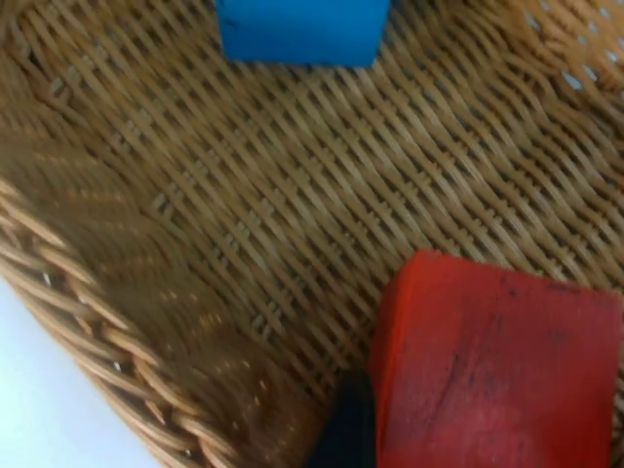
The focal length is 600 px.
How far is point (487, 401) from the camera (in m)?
0.13
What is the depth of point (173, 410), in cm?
12.3
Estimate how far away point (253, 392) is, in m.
0.15
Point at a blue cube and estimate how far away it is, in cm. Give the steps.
Position in the image: (297, 28)
Endpoints: (219, 33), (382, 33)
Apparent span = 382 − 219 = 163 px
Physical span ≈ 4.9 cm
Depth = focal length × physical span / apparent span = 600 × 4.9 / 163 = 18.0 cm
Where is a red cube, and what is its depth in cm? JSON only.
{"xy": [497, 371], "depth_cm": 13.0}
